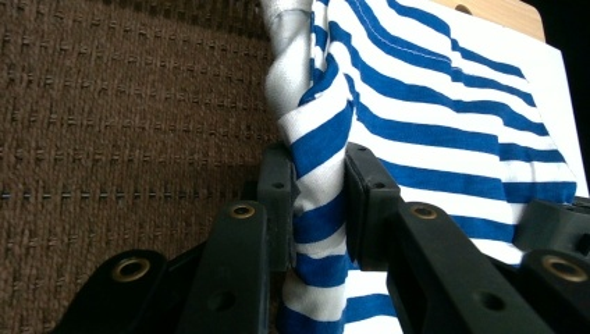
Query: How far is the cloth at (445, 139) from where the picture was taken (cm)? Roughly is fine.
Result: 13cm, roughly.
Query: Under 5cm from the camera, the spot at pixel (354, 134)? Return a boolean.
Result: false
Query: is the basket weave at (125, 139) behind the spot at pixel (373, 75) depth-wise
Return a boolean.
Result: true
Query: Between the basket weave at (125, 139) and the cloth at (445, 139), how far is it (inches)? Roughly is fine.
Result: My estimate is 8in.
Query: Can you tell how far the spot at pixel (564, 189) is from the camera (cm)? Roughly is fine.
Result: It's about 13cm away.
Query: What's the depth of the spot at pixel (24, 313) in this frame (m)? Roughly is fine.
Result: I'd estimate 0.18m.
